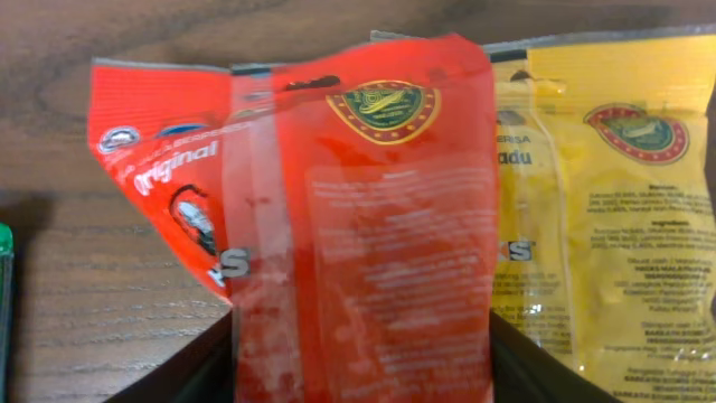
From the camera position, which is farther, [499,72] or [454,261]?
[499,72]

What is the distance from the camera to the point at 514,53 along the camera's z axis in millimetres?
135

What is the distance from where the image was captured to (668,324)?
10.1 centimetres

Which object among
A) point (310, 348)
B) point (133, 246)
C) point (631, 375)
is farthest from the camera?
point (133, 246)

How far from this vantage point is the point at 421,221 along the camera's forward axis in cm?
7.4

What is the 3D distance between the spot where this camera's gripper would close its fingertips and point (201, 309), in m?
0.057

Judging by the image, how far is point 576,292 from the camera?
10.5 cm

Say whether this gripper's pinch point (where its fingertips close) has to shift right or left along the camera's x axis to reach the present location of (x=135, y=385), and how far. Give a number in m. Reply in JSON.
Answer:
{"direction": "left", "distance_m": 0.035}

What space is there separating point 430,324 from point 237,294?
0.125ft

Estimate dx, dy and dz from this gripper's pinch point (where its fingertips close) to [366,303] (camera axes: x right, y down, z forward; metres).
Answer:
(0.002, -0.015, -0.025)

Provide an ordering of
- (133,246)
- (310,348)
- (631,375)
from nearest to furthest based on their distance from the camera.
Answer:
(310,348), (631,375), (133,246)

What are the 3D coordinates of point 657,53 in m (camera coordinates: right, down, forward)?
(0.104, -0.051, 0.124)

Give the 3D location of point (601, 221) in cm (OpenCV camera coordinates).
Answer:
(7.5, 0.6, 10.9)

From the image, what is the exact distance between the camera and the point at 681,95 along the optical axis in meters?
0.123

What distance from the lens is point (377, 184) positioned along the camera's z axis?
0.075 metres

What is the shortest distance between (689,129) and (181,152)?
15.7 centimetres

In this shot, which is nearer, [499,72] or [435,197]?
[435,197]

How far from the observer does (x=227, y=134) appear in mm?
81

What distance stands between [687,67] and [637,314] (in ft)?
0.286

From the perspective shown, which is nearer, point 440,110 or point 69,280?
point 440,110

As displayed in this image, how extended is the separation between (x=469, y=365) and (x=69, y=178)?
137 millimetres

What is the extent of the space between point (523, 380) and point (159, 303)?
0.362 ft

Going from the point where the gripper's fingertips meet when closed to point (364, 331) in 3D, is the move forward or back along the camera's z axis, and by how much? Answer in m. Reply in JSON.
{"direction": "back", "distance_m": 0.026}

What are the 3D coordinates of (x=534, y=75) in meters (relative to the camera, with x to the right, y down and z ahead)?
(0.065, -0.045, 0.130)

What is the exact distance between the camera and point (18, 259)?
4.67 inches

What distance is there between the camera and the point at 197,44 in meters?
0.132
